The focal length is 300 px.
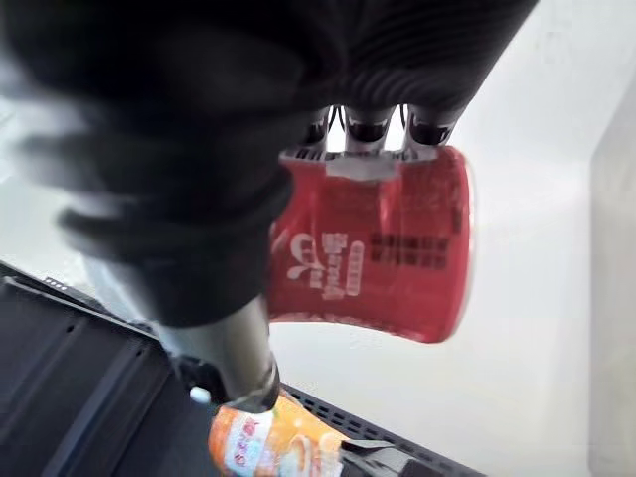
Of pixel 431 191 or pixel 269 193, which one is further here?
pixel 431 191

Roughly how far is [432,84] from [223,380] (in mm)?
94

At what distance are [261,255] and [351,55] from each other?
47mm

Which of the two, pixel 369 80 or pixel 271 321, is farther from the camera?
pixel 271 321

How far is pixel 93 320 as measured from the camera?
1.311 ft

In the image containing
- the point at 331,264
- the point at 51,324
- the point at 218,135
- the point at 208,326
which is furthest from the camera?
the point at 51,324

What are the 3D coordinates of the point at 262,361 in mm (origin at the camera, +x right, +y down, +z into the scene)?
(-14, 32, 86)

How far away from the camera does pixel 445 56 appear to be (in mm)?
66

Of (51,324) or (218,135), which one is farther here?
(51,324)

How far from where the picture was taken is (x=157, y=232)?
0.055 metres

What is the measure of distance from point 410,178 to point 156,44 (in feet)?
0.266

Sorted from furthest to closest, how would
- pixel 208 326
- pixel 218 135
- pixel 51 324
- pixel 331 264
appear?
pixel 51 324 > pixel 331 264 > pixel 208 326 > pixel 218 135

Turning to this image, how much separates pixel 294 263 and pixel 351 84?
0.168ft

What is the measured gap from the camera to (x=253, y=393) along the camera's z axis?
9.0 centimetres

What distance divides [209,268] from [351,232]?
49 mm

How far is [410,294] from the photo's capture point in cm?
9.4

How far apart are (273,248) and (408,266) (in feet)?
0.139

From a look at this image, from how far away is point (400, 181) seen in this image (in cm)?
9.9

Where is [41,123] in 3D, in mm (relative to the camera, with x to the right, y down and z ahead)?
(-40, -19, 44)

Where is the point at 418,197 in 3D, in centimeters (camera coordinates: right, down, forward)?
(3.5, -1.7, 9.7)

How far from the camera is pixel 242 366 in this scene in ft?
0.268

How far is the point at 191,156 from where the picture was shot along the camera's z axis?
49mm

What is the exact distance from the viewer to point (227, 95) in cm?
4.6
